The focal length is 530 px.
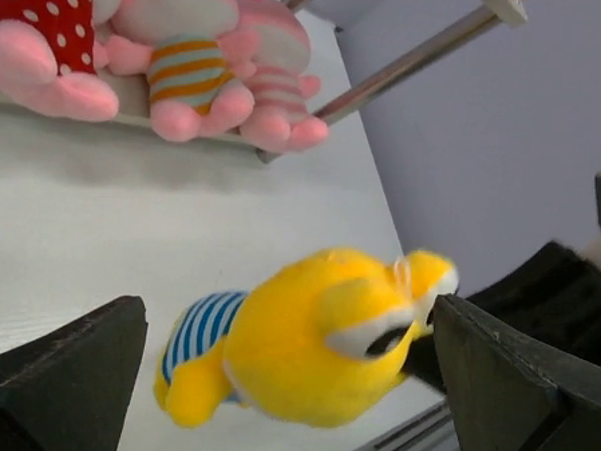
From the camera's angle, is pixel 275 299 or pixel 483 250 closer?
pixel 275 299

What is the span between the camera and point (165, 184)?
0.551 metres

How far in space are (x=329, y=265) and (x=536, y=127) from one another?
679mm

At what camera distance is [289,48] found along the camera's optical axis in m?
0.549

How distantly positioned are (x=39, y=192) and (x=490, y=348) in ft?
1.416

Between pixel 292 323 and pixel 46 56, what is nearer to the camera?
pixel 292 323

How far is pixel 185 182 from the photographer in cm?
57.3

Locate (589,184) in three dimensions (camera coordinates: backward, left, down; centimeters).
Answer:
(-75.7, -42.2, -6.0)

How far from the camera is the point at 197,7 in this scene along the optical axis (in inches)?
17.91

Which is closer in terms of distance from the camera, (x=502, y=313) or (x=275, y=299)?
(x=275, y=299)

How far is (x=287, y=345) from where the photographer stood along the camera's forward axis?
234 mm

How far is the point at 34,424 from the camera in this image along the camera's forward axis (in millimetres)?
90

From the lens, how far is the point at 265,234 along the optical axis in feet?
2.102

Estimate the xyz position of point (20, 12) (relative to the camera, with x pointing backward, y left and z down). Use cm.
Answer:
(-33.6, 17.7, -13.4)

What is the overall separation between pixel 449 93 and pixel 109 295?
2.214ft

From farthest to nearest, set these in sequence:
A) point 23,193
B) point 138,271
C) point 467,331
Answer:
1. point 138,271
2. point 23,193
3. point 467,331

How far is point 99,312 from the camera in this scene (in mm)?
125

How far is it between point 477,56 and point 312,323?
0.775m

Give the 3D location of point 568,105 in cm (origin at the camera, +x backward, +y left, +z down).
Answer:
(-77.9, -40.0, -18.0)

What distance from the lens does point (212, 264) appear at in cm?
56.0

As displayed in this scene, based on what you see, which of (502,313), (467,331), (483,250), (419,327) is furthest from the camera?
(483,250)

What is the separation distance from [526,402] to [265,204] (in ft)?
1.916

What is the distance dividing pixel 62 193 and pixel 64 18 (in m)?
0.158
